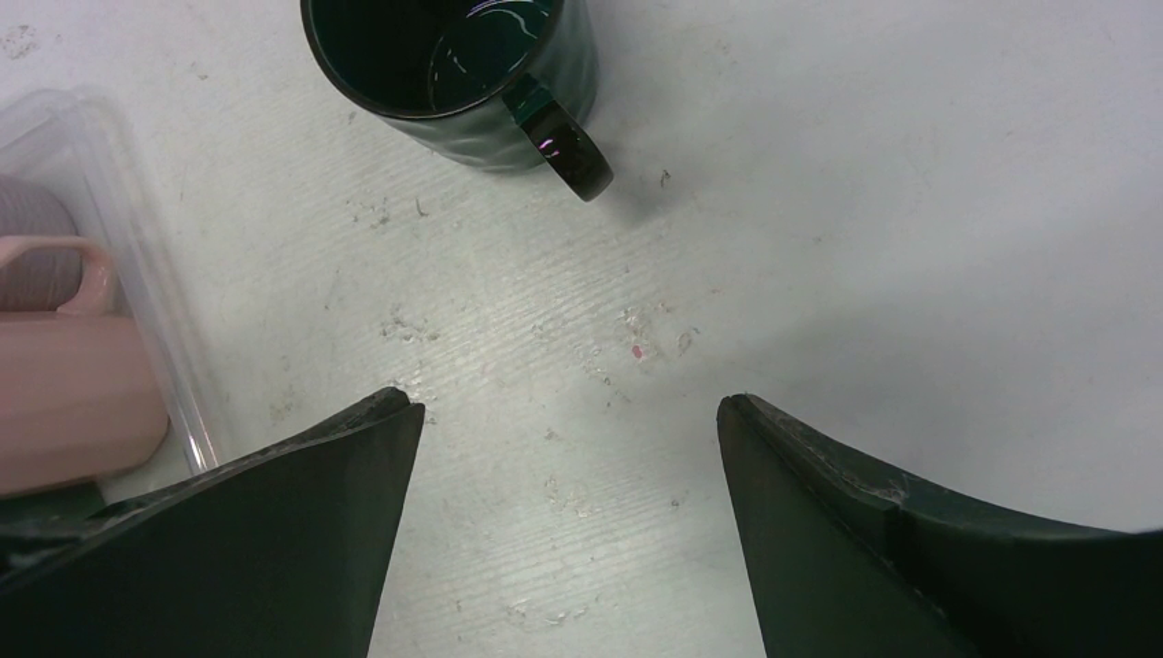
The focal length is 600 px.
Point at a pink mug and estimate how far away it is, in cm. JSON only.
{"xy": [82, 405], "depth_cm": 25.5}
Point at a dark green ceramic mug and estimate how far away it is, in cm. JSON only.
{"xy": [471, 71], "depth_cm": 26.5}
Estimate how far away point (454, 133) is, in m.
0.197
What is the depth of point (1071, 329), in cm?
22.5
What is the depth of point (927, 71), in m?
0.234
